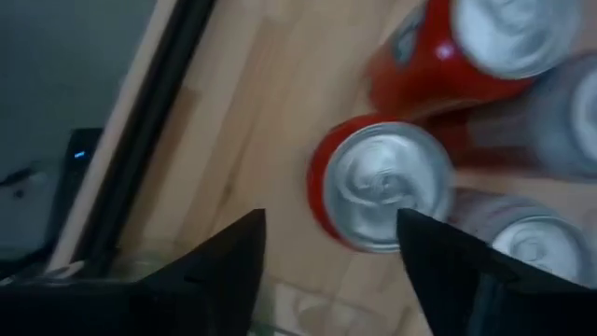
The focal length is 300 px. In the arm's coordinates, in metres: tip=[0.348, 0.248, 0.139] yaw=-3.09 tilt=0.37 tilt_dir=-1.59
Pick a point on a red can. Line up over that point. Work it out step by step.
Red can: pixel (378, 185)
Spot straight below the gripper: (324, 218)
Offset right in the picture ~ 0.022 m
Offset up in the picture ~ 0.014 m
Picture right, in the arm's axes = (cos(yaw), sin(yaw)) = (cos(-3.09), sin(-3.09)) = (-0.999, -0.052)
Picture up, in the arm's axes = (-sin(yaw), cos(yaw)) = (0.052, -0.999)
Move = offset right * picture right + offset up * picture up = 0.022 * (-0.999, -0.052) + 0.014 * (0.052, -0.999) = (-0.021, -0.015) m
Goal = tip + move = (0.348, 0.248) + (-0.021, -0.015) = (0.327, 0.233) m
Length of the move = sqrt((-0.021)**2 + (-0.015)**2) = 0.026 m
Lined up already (within 0.02 m)? 0.026 >= 0.02, so no
